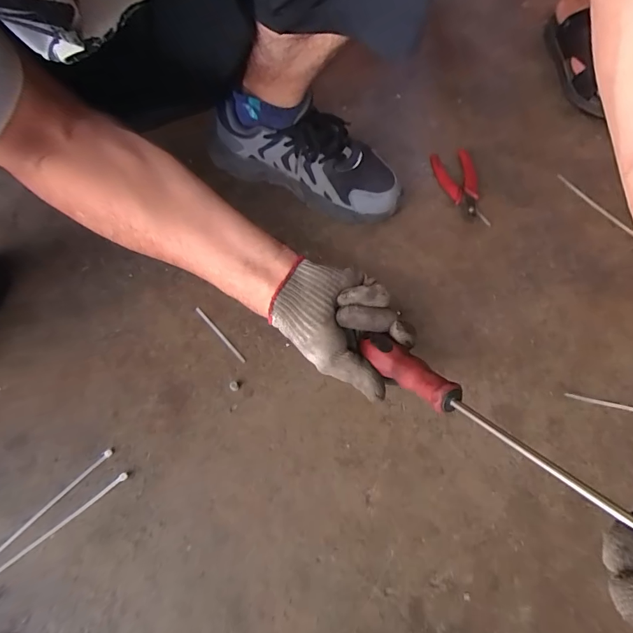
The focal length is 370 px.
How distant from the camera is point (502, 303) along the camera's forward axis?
43.8 cm

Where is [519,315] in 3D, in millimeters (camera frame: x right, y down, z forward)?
(236, -1, 432)

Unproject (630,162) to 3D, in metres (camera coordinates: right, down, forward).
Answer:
(0.148, -0.072, 0.176)

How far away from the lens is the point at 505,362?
0.407 m

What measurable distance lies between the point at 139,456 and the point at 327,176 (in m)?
0.384

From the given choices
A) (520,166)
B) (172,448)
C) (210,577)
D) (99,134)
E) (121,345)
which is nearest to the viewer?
(99,134)

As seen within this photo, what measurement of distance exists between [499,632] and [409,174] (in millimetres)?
520

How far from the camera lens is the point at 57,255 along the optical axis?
0.512 m

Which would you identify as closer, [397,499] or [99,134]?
[99,134]

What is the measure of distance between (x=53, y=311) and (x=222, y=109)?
0.326 metres

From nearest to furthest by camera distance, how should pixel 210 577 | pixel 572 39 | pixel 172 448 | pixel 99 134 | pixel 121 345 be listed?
pixel 99 134
pixel 210 577
pixel 172 448
pixel 121 345
pixel 572 39

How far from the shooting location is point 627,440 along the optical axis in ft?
1.211

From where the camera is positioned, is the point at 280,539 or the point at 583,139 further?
the point at 583,139

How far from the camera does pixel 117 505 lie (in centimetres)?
36.3

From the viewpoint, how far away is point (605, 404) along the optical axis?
382 millimetres

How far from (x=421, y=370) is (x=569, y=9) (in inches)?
28.00

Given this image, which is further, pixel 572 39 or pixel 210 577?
pixel 572 39

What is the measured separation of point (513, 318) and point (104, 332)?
0.480 metres

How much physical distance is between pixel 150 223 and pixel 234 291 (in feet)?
0.283

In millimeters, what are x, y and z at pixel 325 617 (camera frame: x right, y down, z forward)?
(8, 259, 321)

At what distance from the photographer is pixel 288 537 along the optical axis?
0.345 metres

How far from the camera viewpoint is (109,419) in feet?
1.321

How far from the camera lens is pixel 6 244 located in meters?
0.514
